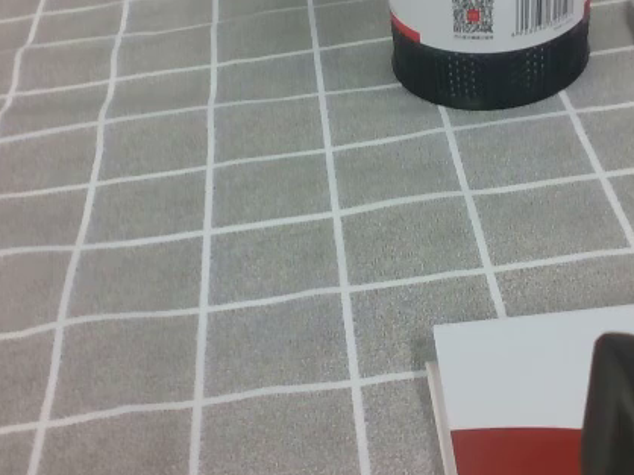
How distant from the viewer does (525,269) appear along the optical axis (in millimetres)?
303

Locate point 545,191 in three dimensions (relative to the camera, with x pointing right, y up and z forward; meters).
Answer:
(0.081, 0.016, 0.328)

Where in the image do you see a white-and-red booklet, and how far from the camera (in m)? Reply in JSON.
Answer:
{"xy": [542, 405], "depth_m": 0.259}

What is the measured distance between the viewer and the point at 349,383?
10.97 inches

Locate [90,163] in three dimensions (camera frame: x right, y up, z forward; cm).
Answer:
(-9.4, 3.1, 38.0)

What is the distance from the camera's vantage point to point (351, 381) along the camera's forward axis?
27.9 cm

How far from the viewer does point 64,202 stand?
1.193 feet

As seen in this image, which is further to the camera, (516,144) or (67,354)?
(516,144)

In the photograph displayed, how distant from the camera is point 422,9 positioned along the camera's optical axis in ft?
1.136

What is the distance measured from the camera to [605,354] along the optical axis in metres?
0.111

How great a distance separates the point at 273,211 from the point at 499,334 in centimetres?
10.1

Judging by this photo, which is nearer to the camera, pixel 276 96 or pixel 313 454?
pixel 313 454

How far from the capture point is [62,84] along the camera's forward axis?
0.428 metres

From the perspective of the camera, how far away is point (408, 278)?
1.006ft

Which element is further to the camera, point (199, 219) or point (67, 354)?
point (199, 219)

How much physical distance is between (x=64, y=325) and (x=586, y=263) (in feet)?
0.575

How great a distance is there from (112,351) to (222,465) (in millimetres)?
62

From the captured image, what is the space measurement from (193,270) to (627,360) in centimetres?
23.4
